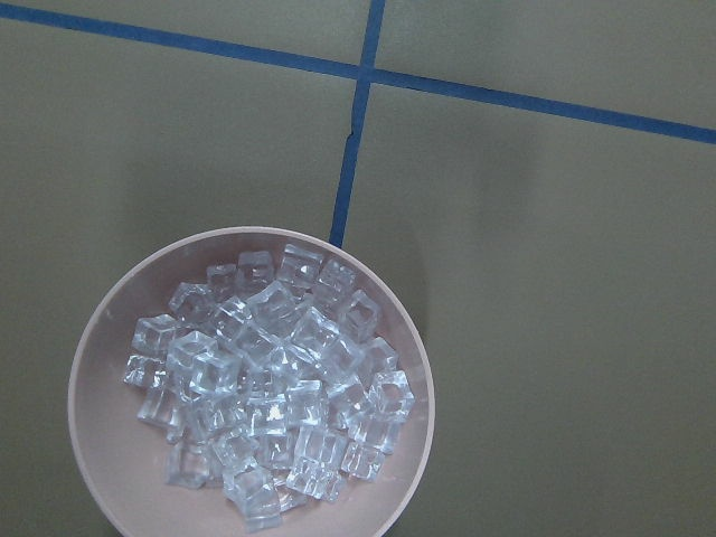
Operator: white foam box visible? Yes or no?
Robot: No
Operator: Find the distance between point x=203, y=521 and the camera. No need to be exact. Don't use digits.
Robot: Thirteen inches
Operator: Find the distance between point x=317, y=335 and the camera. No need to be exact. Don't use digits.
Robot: Thirteen inches
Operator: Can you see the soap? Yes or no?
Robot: No
